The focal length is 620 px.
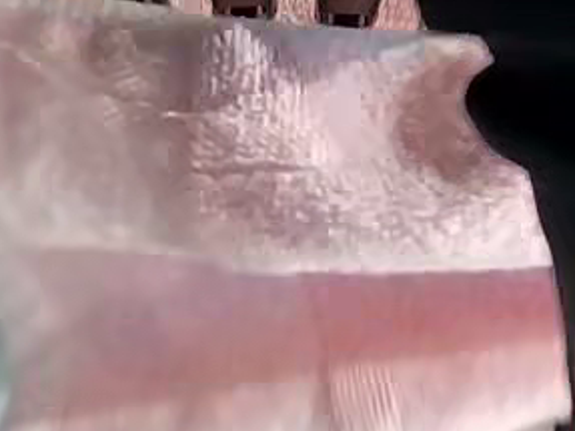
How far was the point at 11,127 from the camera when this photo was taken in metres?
0.202

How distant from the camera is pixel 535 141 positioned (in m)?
0.075

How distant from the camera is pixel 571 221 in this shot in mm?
81

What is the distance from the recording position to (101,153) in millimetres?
194

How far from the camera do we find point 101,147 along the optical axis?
193 mm

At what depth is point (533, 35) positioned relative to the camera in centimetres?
6.6
